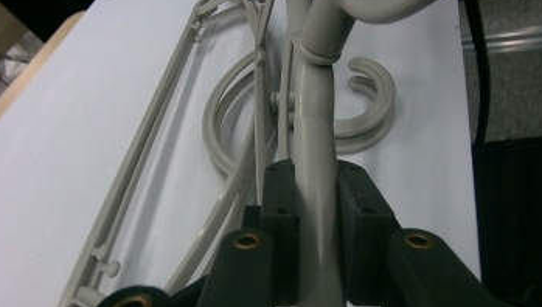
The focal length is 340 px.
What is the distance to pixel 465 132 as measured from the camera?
0.20m

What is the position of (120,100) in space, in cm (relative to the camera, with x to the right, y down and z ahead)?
(-15.4, -5.5, 35.4)

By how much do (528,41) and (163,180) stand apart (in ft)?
3.18

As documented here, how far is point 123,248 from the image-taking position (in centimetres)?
23.8

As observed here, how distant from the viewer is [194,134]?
28.2 cm

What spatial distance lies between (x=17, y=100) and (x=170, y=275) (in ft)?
1.21

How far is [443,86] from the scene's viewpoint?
224mm

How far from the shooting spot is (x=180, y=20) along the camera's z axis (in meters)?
0.41

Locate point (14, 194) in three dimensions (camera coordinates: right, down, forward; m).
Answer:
(-0.239, 0.039, 0.321)

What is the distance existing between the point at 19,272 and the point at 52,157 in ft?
0.38

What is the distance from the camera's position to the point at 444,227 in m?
0.17

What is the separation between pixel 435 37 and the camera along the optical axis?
252mm

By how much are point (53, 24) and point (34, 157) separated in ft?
3.92

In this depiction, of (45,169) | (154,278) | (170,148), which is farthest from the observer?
(45,169)

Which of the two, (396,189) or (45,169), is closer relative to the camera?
(396,189)

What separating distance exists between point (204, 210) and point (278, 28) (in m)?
0.19

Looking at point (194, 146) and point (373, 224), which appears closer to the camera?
point (373, 224)

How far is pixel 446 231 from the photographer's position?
170 mm

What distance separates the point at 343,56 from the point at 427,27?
68 mm

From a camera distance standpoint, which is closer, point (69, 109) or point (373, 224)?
point (373, 224)

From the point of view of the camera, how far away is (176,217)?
0.780 feet

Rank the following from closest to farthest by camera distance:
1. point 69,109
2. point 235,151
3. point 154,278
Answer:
point 154,278 → point 235,151 → point 69,109

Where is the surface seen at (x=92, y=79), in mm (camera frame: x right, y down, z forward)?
(-206, -85, 399)
